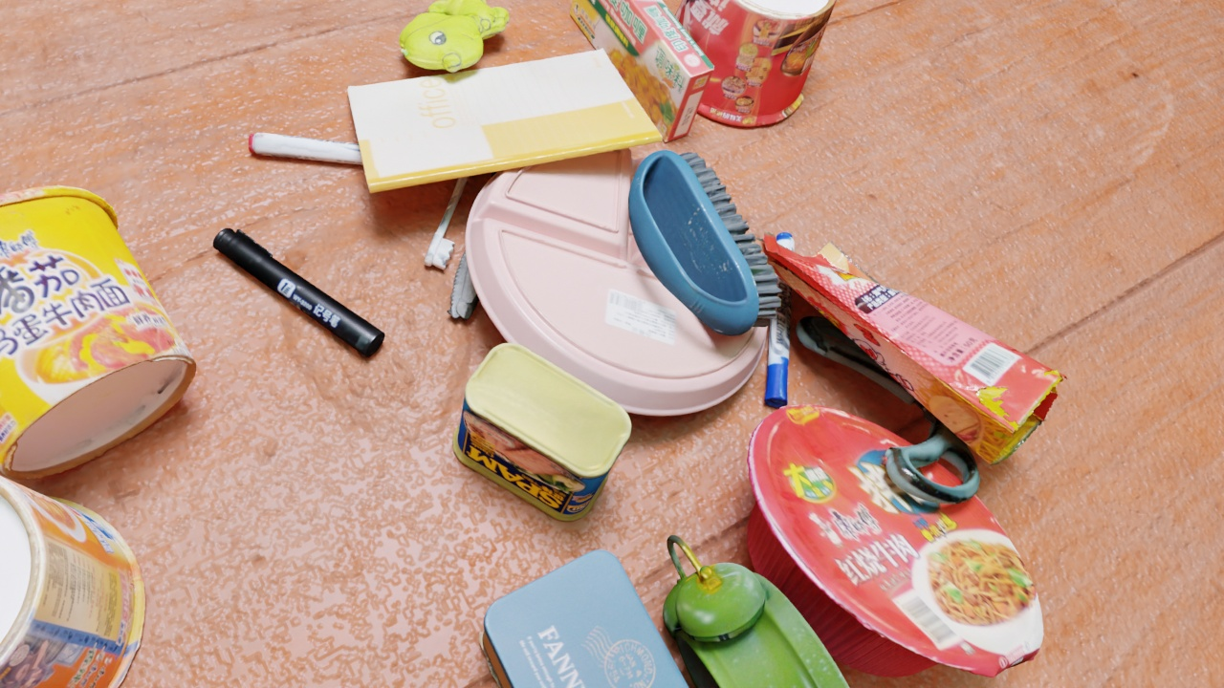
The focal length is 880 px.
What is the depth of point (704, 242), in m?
0.554
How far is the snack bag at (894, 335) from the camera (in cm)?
60.2
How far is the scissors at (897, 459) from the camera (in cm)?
59.9
